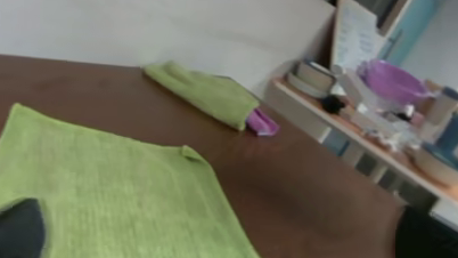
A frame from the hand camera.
- how far forward must the claw go to be level with the lime-green cloth at (x=146, y=235)
Give it in metres. Answer in a sentence.
- Ignoring sideways offset, the lime-green cloth at (x=146, y=235) is ahead of the fingertips along the gripper's axis by 0.224 m.
- Which way is the lime-green cloth at (x=146, y=235) from the fingertips, left or right, and how far in metres? Answer in a sentence.
- The left/right gap between the gripper fingers and the lime-green cloth at (x=146, y=235) measures 0.076 m left.
- Is moving up or moving down in the wrist cam view what aims the gripper at the lime-green cloth at (x=146, y=235)? Answer in a sentence.
- Going by the hand-eye camera, the hand must shift toward the lime-green cloth at (x=146, y=235) down.
